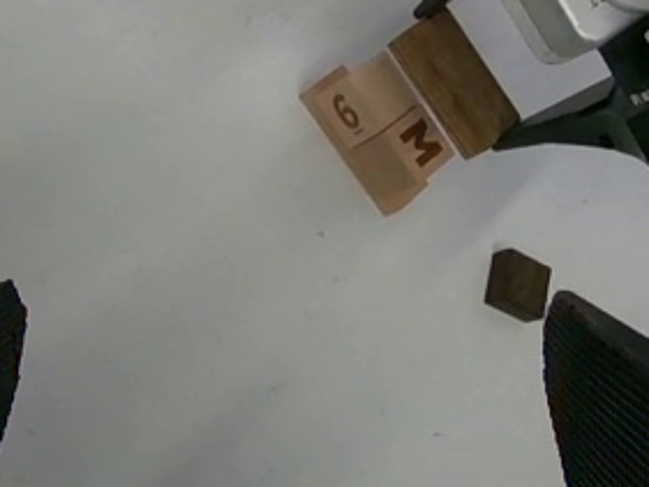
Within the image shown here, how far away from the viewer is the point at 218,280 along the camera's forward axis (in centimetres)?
40.1

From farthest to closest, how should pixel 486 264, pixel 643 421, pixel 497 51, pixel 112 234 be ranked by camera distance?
1. pixel 497 51
2. pixel 486 264
3. pixel 112 234
4. pixel 643 421

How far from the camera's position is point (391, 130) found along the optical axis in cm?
41.2

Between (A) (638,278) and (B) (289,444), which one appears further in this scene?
(A) (638,278)

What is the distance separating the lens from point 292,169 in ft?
1.421

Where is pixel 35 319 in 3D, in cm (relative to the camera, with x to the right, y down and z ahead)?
(-11.4, 3.0, 35.8)

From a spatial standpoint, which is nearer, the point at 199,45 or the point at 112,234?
the point at 112,234

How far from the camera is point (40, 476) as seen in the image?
346 mm

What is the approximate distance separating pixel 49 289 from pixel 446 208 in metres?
0.211

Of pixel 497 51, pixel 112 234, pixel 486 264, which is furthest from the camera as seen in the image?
pixel 497 51

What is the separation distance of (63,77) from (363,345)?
183 millimetres

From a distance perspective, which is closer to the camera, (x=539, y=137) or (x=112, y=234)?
(x=539, y=137)

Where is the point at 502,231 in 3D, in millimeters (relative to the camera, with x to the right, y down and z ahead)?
(96, -7, 492)

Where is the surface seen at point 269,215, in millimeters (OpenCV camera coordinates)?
(-26, -13, 421)

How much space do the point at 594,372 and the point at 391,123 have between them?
0.298 m

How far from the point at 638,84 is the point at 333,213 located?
19.1cm

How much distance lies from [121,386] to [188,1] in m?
0.183

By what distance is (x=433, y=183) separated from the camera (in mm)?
475

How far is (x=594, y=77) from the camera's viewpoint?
0.556 m

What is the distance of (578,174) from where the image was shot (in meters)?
0.532

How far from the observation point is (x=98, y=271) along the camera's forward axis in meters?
0.374

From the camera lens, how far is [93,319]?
36.9 centimetres

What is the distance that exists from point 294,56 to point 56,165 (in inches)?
5.34
